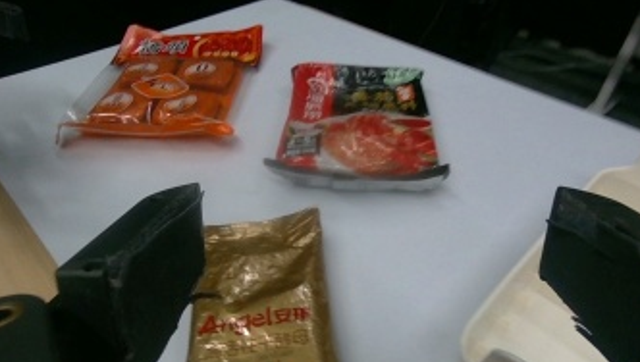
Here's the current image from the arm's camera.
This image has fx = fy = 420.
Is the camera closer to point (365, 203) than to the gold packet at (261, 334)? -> No
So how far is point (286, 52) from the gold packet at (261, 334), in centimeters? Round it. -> ~43 centimeters
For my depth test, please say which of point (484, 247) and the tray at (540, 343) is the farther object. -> Point (484, 247)
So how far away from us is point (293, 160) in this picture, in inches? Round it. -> ~13 inches
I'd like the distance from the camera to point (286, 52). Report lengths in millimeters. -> ~573 millimeters
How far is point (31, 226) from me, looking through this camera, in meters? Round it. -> ~0.34 meters
